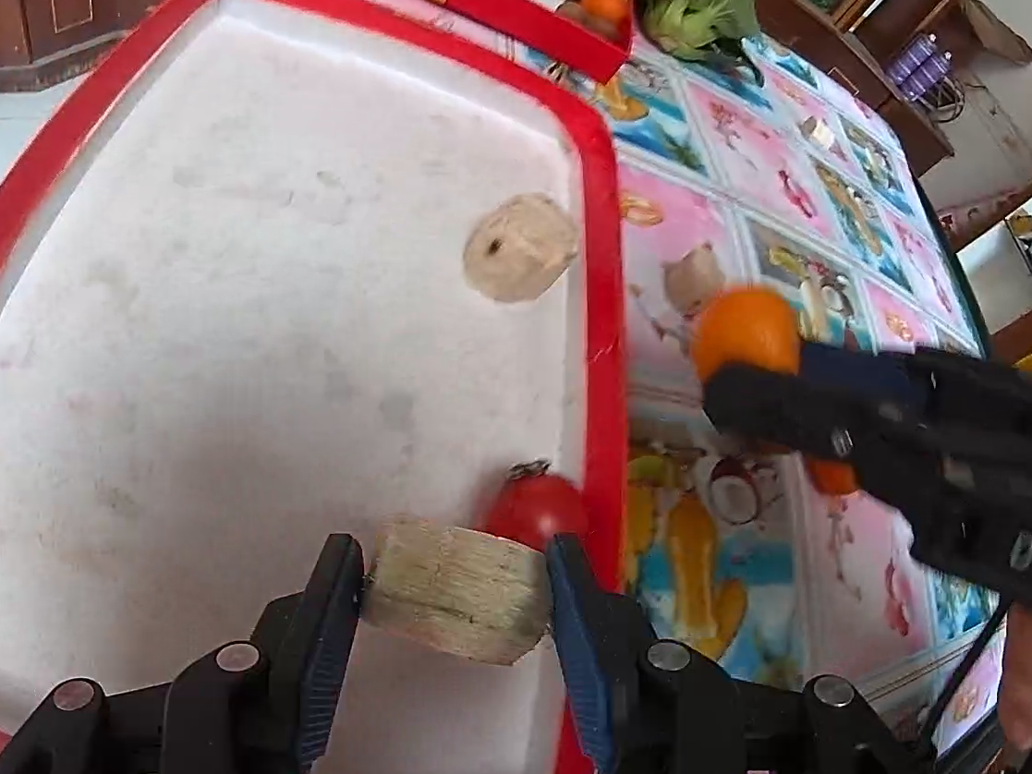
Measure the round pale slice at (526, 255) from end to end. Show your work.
Real size ≈ 3.6 cm
Endpoints: (482, 215), (555, 282)
Size in the image = √((555 - 482)² + (282 - 215)²) = 99 px
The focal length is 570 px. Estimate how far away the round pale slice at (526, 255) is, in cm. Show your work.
Distance from the camera = focal length · real size / size in the image = 570 · 3.6 / 99 = 20.7 cm
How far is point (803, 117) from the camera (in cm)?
45.6
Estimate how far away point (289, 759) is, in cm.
6.2
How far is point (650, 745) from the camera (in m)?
0.06
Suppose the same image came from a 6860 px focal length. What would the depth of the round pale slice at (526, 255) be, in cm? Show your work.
Distance from the camera = focal length · real size / size in the image = 6860 · 3.6 / 99 = 249.5 cm
